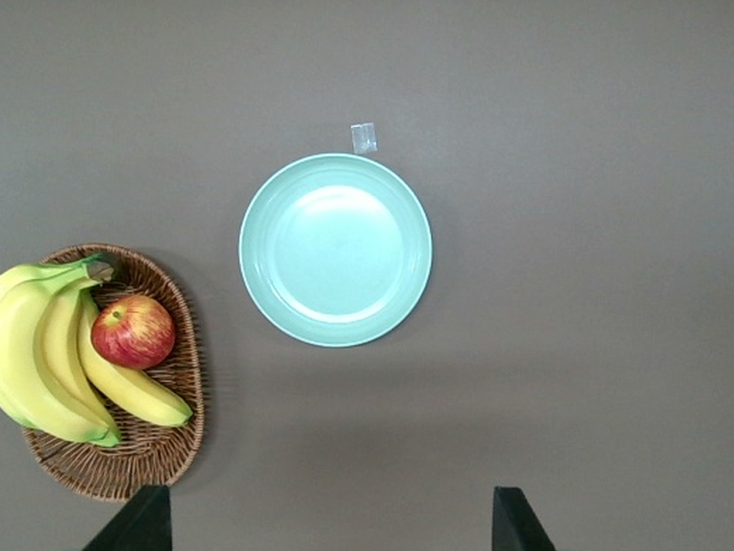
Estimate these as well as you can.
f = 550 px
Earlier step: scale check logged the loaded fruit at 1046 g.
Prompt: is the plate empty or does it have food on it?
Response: The plate is empty.

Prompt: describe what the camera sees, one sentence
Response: A light turquoise plate sits on a plain grey surface next to a woven basket of bananas and a red apple, with two dark gripper fingers at the bottom edge.

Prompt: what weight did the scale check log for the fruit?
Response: 1046 g

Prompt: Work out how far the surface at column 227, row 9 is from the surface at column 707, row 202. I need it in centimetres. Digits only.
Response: 53.3

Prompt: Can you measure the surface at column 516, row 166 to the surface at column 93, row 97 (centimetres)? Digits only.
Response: 45.3

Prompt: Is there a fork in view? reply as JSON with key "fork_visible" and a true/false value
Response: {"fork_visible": false}

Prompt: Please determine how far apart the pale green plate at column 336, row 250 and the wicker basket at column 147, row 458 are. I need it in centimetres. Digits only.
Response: 31.5

